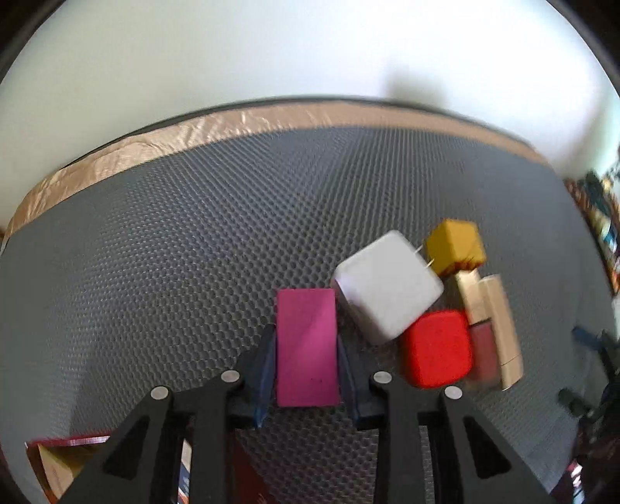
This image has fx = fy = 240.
### depth from camera for the point at (220, 404)
(in meters) Just the number.
0.061

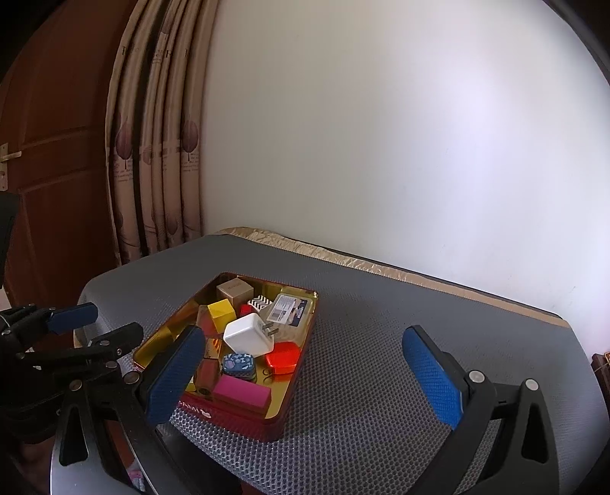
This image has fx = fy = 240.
### depth from camera for the point at (239, 211)
(in meters) Just the number.
0.761

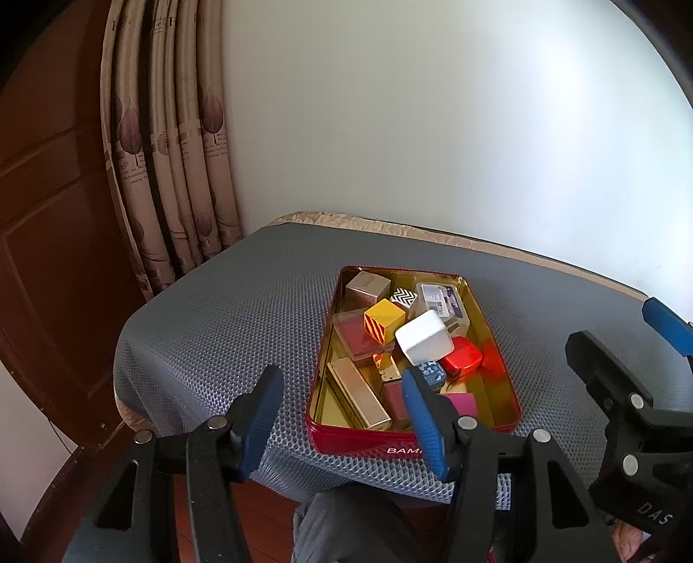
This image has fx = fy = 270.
### depth from camera for the point at (151, 117)
(in meters) Just the number.
0.464

